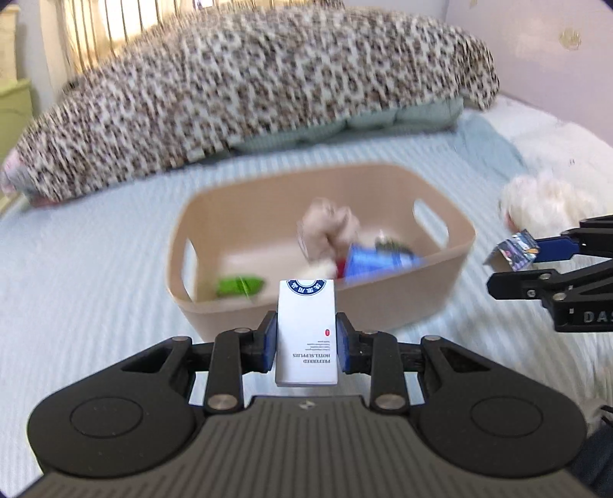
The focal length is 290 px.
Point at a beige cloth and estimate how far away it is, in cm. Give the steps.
Position in the image: (328, 229)
Endpoints: (297, 230), (359, 230)
Apparent size = 359 - 297 = 62 px
Actual size ≈ 7.7 cm
Distance from the camera = focal length · actual size / apparent size = 290 · 7.7 / 62 = 36.0 cm
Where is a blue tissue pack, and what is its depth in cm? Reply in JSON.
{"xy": [364, 263], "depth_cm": 32.5}
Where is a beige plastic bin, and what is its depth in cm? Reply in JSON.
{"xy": [239, 229], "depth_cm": 38.5}
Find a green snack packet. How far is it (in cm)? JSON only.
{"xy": [228, 286], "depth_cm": 35.1}
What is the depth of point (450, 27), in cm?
54.3
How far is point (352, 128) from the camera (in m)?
0.768
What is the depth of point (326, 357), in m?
0.126
